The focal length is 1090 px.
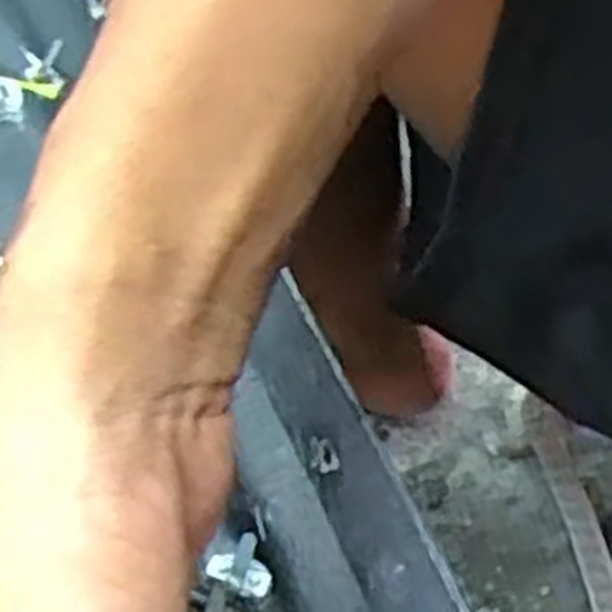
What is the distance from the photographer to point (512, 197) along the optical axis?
16.13 inches

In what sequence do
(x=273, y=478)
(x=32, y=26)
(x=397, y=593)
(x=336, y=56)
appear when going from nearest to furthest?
(x=336, y=56)
(x=397, y=593)
(x=273, y=478)
(x=32, y=26)

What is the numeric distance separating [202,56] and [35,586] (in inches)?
4.30

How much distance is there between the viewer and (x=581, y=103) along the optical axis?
375mm

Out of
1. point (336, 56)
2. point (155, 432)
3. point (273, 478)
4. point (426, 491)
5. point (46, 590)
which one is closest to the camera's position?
point (46, 590)

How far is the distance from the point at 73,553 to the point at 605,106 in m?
0.259

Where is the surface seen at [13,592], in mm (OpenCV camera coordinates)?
(-52, 50, 187)

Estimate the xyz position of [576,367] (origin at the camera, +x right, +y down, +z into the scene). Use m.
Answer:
(0.112, 0.026, 0.458)

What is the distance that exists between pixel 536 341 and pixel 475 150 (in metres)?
0.103

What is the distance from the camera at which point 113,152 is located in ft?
0.692

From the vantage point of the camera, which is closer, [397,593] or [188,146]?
[188,146]

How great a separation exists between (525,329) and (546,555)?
0.733 feet

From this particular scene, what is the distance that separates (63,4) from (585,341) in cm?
26.9

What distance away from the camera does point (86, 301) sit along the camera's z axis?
0.200 metres

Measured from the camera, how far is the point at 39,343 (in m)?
0.196

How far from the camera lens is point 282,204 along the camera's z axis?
0.237 m

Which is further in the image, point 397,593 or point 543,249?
point 543,249

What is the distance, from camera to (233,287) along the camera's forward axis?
8.98 inches

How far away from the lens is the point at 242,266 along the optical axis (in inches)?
9.05

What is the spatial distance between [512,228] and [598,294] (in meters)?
0.044

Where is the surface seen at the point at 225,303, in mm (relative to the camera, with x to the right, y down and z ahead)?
(-17, 0, 226)

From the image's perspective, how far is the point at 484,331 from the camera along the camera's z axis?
481mm

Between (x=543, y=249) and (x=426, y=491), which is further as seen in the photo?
(x=426, y=491)
